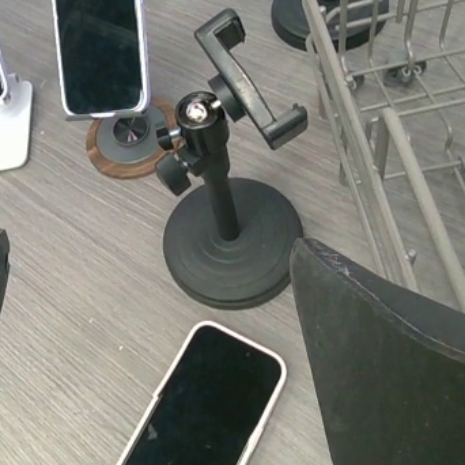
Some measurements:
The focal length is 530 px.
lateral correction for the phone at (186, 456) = right
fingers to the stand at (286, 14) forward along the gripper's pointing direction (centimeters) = 38.6
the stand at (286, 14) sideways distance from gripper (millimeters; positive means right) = +129
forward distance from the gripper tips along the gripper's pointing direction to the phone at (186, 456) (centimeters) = 0.6
